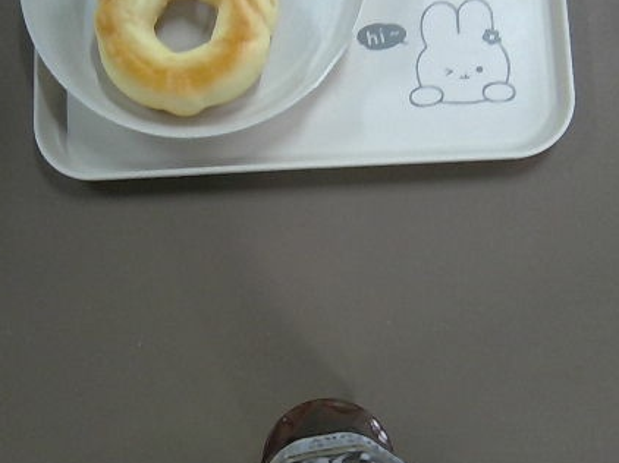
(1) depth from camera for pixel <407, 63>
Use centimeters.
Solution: Approximately 39.8 cm.
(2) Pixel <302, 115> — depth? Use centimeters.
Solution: The camera is 39.6 cm from pixel <302, 115>.
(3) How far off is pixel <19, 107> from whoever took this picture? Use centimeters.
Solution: It's about 40.5 cm away.
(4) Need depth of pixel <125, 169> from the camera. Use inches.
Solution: Somewhere near 15.5 in.
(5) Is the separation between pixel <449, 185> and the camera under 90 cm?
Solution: Yes
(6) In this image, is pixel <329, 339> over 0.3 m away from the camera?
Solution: Yes
